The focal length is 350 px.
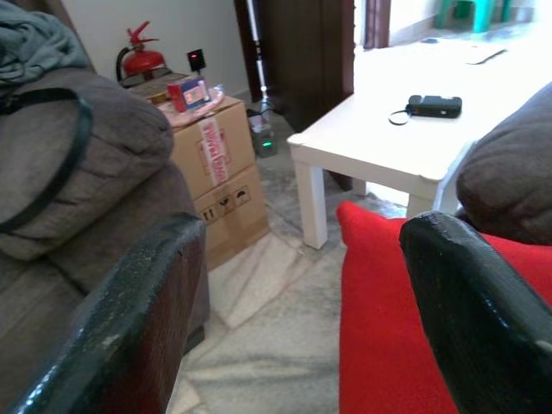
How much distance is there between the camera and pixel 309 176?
859 millimetres

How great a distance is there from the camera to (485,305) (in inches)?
2.43

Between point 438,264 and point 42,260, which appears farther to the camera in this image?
point 42,260

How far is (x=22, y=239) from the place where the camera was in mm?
448

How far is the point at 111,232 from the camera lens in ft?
1.77

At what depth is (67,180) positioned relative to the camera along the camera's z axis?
1.445 ft

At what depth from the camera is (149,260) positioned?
0.07 m

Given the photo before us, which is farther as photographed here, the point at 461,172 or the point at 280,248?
the point at 280,248

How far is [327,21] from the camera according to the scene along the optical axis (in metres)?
0.95

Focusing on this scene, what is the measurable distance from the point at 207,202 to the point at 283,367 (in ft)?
1.44

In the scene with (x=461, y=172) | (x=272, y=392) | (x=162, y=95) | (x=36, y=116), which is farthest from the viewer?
(x=162, y=95)

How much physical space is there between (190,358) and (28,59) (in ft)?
2.39

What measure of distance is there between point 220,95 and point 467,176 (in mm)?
678

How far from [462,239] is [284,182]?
1.22 metres

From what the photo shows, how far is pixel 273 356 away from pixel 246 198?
1.373 ft

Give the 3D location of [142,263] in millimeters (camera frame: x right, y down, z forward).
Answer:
(-26, 11, 68)

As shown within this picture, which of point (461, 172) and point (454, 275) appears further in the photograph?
point (461, 172)

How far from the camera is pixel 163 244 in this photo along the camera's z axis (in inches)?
2.99

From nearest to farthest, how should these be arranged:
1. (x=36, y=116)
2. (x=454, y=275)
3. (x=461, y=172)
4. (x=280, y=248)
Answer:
(x=454, y=275), (x=461, y=172), (x=36, y=116), (x=280, y=248)

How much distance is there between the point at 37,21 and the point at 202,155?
420mm

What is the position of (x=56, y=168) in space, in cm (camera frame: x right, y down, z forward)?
(-28.2, -4.8, 44.3)

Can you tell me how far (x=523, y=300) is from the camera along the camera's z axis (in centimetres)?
6.0

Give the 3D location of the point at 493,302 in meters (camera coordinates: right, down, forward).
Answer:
(0.038, 0.017, 0.061)
